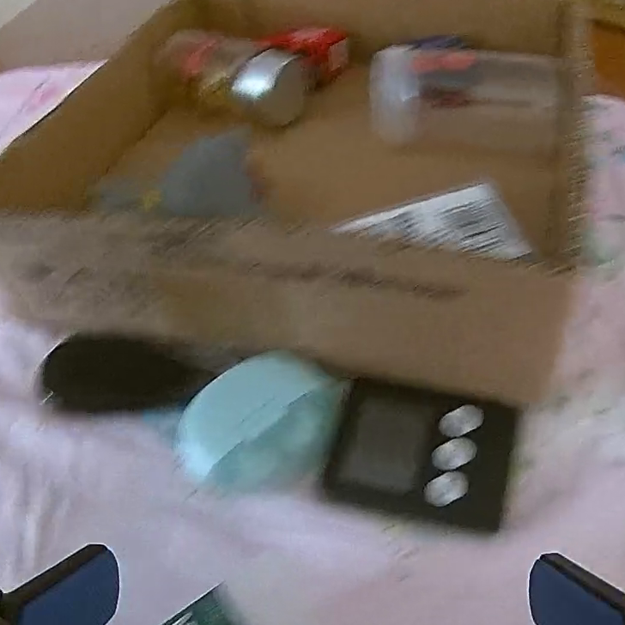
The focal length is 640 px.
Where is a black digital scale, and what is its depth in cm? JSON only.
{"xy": [425, 454], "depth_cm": 22.8}
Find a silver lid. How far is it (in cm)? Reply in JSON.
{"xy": [244, 72], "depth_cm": 30.8}
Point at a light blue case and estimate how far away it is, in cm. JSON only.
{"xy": [261, 433], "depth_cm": 22.4}
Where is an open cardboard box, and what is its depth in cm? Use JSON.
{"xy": [312, 300], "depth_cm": 21.6}
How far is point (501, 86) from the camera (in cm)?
27.2
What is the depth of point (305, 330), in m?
0.231
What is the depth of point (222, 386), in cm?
23.9
